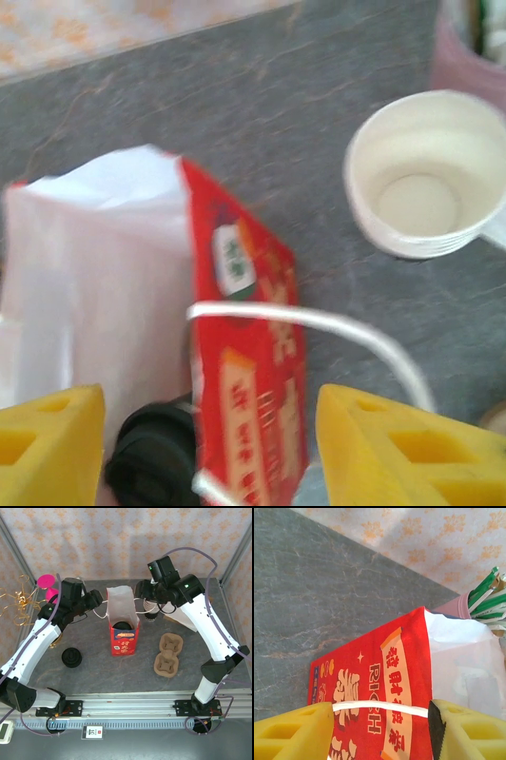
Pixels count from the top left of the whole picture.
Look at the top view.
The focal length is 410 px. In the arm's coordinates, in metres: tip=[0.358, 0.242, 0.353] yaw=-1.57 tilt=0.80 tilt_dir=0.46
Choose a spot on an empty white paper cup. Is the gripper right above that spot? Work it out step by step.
Empty white paper cup: pixel (431, 174)
Going straight down, the gripper lands at: (358, 363)
Gap right in the picture ≈ 0.074 m
Gap up in the picture ≈ 0.145 m
Picture right, in the arm's axes = (cos(yaw), sin(yaw)) = (cos(-1.57), sin(-1.57)) = (0.001, -1.000)
Picture up, in the arm's axes = (-sin(yaw), cos(yaw)) = (1.000, 0.001)
Move = gap right × picture right + gap up × picture up = 0.074 × (0.001, -1.000) + 0.145 × (1.000, 0.001) = (0.145, -0.074) m
New position = tip + move = (0.358, 0.242) + (0.145, -0.074) = (0.503, 0.168) m
Distance to move = √(0.145² + (-0.074)²) = 0.163 m
Lined up (within 0.02 m)? 0.163 ≥ 0.02, so no
